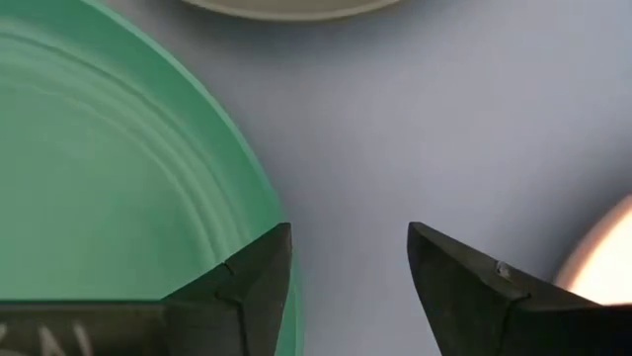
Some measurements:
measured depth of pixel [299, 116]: 14 centimeters.
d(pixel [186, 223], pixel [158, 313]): 11 centimeters.
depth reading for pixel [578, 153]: 14 centimeters.
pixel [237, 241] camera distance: 14 centimeters.
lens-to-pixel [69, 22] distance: 13 centimeters.
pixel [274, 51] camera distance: 14 centimeters.
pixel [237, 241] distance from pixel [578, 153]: 15 centimeters.
